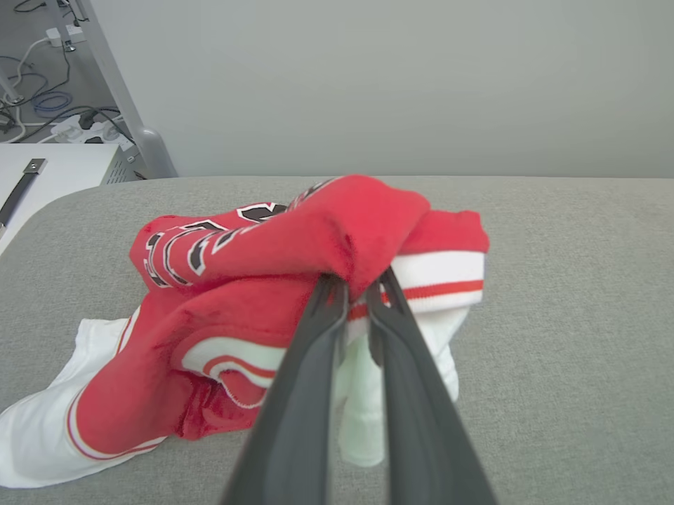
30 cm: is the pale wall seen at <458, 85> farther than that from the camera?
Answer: yes
